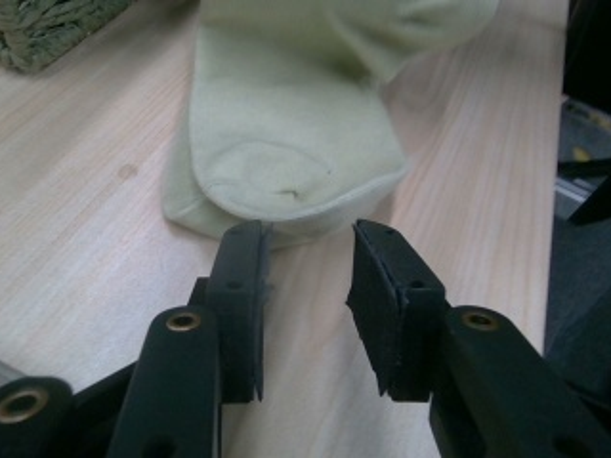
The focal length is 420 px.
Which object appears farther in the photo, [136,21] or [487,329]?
[136,21]

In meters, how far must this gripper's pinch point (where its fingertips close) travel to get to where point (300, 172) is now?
0.037

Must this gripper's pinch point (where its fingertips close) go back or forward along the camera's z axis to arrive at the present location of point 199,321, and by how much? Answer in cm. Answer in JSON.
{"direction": "back", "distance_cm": 4.8}

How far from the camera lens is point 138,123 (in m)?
0.143

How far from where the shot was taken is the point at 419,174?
0.172 meters

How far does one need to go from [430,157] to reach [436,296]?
11.8 cm

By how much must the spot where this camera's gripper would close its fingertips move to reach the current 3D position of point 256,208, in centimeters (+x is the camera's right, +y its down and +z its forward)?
(-1.4, -1.3, 0.3)

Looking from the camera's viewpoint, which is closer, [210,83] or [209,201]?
[209,201]

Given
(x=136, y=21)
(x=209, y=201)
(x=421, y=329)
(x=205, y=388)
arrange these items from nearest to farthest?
(x=205, y=388) → (x=421, y=329) → (x=209, y=201) → (x=136, y=21)

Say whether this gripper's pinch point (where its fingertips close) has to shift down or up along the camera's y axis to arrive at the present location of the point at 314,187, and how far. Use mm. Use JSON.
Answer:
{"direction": "up", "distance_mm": 21}

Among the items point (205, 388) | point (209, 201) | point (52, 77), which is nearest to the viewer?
point (205, 388)

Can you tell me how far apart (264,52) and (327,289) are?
0.323ft

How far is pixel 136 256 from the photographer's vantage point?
4.69 inches

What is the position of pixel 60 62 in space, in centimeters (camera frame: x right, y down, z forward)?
(-9.2, -6.2, 14.6)

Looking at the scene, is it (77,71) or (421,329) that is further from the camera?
(77,71)

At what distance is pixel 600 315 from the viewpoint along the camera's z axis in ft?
0.741

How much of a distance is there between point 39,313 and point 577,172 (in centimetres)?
141.2

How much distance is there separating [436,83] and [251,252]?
0.534 feet

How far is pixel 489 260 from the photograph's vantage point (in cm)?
16.0

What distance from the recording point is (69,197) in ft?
0.400

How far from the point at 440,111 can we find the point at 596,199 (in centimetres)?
29.5

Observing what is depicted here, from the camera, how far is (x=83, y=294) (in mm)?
109

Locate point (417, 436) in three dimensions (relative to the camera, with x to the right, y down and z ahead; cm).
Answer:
(3.1, 5.8, 11.9)

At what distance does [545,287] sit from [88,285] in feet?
0.518

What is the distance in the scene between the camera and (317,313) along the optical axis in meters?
0.128

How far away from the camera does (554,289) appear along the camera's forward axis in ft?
0.741

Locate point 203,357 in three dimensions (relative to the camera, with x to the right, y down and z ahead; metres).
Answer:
(-0.015, 0.019, 0.059)
